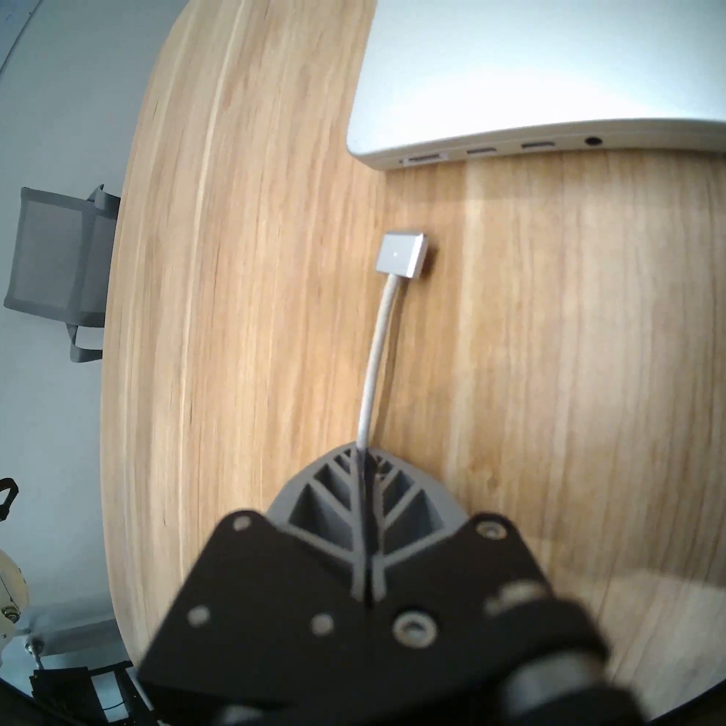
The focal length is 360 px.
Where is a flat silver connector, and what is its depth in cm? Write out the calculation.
Position in the image: (404, 253)
Edge pixels: (397, 276), (407, 233)
Apparent size = √((407 − 397)² + (276 − 233)²) = 44 px
True size ≈ 1.3 cm
Distance = focal length × true size / apparent size = 360 × 1.3 / 44 = 10.6 cm
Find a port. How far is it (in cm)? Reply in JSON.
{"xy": [423, 158], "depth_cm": 10.1}
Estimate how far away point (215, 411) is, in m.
0.20
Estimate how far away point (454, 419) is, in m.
0.10
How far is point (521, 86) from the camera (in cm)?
7.3
